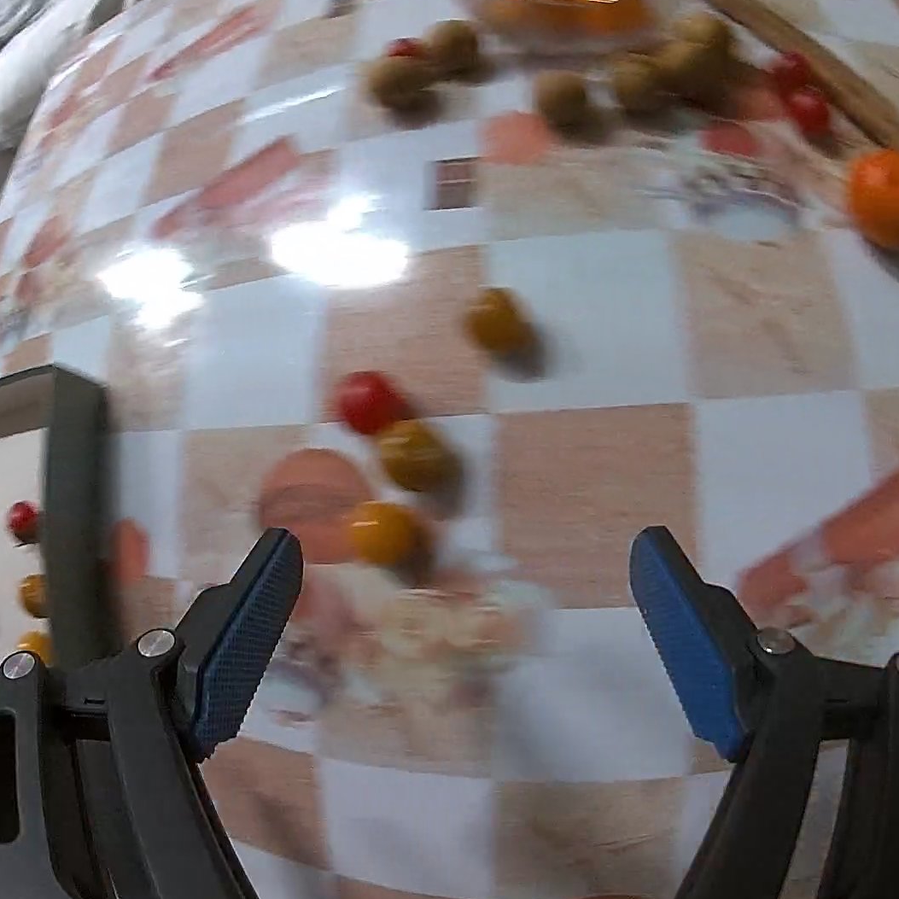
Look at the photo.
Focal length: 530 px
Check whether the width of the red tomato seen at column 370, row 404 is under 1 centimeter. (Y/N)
N
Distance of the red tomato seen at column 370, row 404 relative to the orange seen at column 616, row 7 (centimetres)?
~18.2 centimeters
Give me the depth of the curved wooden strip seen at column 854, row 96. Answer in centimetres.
~15.5 centimeters
